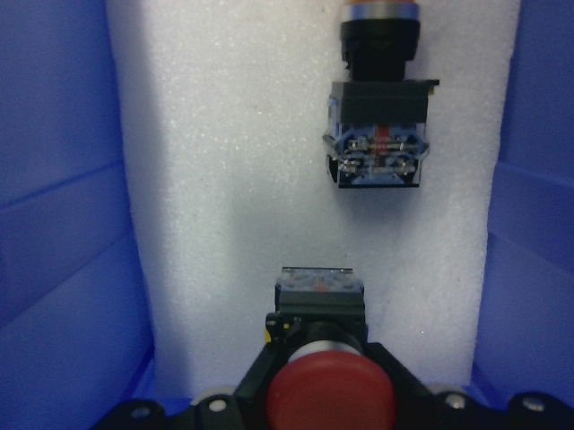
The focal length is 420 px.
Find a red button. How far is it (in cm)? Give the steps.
Pixel: (329, 390)
Endpoints: (268, 390), (393, 390)
Span in pixels = 393 - 268 = 125 px
True span ≈ 3.6 cm
Distance from the camera = focal length * true span / span in pixels = 420 * 3.6 / 125 = 12.1 cm
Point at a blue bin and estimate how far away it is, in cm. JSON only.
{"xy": [76, 342], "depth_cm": 15.0}
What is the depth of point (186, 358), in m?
0.210
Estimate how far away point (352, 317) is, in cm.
15.4
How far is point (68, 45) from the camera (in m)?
0.145
